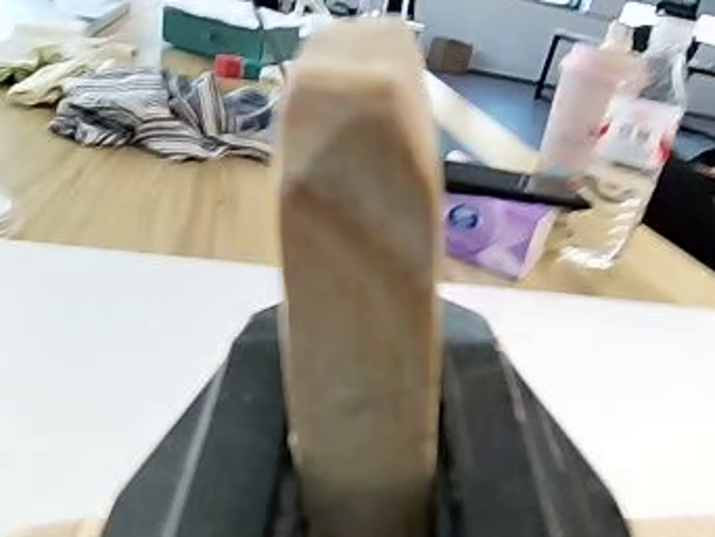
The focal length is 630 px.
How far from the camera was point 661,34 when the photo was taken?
54.4 cm

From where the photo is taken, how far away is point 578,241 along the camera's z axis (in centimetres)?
59.3

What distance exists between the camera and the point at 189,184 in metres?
0.532

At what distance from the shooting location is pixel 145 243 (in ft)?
1.389

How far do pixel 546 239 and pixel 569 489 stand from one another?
541 millimetres

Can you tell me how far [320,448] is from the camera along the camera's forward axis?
0.061m

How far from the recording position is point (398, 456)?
0.061 m

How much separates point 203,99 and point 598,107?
392mm

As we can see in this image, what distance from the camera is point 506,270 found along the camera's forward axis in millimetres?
538

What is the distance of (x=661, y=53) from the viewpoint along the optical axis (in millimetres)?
543

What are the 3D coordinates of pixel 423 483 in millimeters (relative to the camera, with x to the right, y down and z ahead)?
(6, 21, 62)

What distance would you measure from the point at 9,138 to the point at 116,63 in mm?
185

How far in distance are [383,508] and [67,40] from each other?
0.820m

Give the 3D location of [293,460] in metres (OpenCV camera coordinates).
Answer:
(-0.006, 0.019, 0.063)

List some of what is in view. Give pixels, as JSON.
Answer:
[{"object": "crossbar", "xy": [354, 161]}]
